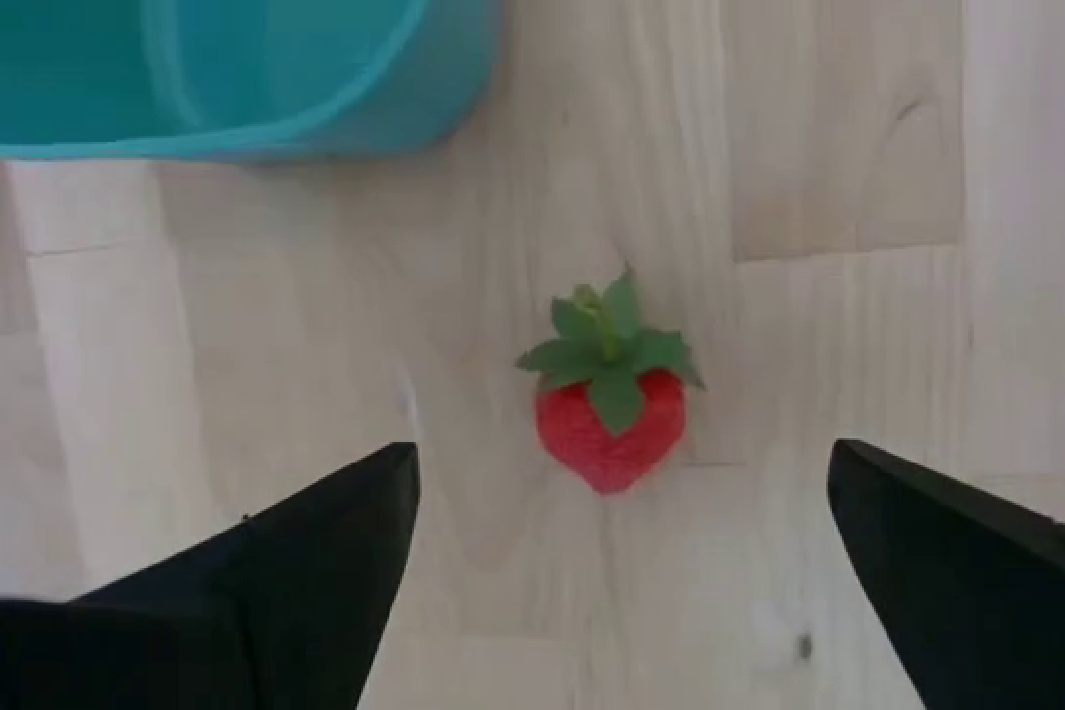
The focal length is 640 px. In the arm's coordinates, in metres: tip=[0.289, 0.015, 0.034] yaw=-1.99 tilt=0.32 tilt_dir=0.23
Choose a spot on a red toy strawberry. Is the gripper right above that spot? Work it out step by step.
Red toy strawberry: at (606, 413)
Spot straight below the gripper: (629, 448)
Gap right in the image ≈ -0.004 m
Gap up in the image ≈ 0.007 m
Image right, in the arm's axes = (cos(yaw), sin(yaw)) = (cos(-1.99), sin(-1.99)) = (-0.407, -0.913)
Image up, in the arm's axes = (-sin(yaw), cos(yaw)) = (0.913, -0.407)
Move = gap right × image right + gap up × image up = -0.004 × (-0.407, -0.913) + 0.007 × (0.913, -0.407) = (0.008, 0.001) m
Target = tip + move = (0.289, 0.015) + (0.008, 0.001) = (0.297, 0.016) m
Length of the move = √(0.008² + 0.001²) = 0.008 m
Lined up (within 0.02 m)? 0.008 < 0.02, so yes
